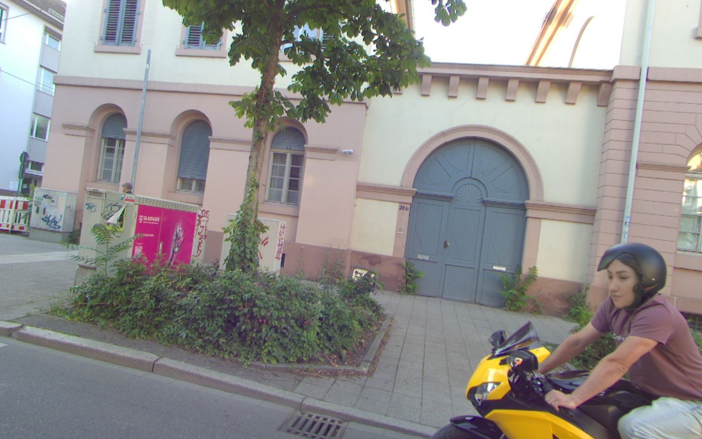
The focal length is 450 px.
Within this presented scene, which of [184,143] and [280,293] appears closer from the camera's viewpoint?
[280,293]

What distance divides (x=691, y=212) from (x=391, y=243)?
658 cm

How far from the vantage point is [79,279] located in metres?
7.60

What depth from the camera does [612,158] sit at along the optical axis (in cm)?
1014

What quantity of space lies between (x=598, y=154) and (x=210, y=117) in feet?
31.3

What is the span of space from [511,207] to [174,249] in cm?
779

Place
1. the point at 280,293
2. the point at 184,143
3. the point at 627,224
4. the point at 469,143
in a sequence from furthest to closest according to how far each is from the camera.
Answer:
the point at 184,143
the point at 469,143
the point at 627,224
the point at 280,293

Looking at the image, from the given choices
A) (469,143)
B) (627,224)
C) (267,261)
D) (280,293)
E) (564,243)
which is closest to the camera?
(280,293)

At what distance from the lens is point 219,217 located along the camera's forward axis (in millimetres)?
11695

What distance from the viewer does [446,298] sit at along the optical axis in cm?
1118

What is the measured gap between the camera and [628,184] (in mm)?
10024

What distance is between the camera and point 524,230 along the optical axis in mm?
10967

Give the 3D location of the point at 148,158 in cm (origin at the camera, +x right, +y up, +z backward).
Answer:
(-560, 163, -1216)

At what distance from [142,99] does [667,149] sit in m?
12.8

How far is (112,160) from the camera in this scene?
13.1 metres

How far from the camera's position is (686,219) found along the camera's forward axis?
1028 centimetres

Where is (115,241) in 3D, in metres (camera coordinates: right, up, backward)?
(-3.26, -0.30, -6.06)

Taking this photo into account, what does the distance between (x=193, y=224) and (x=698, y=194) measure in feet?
35.1

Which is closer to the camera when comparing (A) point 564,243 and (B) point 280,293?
(B) point 280,293

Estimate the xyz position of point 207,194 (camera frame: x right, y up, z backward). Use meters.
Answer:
(-3.83, 0.65, -11.78)

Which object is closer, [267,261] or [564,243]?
[267,261]

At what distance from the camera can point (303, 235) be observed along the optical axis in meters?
11.3

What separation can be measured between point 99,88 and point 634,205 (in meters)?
13.9
